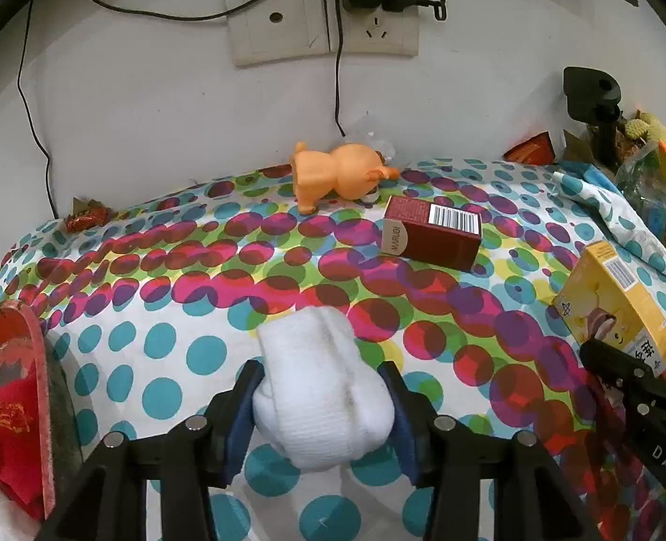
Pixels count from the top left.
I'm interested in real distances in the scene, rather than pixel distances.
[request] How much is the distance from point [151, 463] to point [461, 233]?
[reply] 18 cm.
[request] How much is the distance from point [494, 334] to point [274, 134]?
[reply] 25 cm.
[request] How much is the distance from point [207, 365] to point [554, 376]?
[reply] 19 cm.
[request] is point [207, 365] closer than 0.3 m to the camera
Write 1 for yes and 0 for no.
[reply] 1
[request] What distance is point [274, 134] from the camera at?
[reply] 26 cm.
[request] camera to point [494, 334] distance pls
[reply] 14 cm.
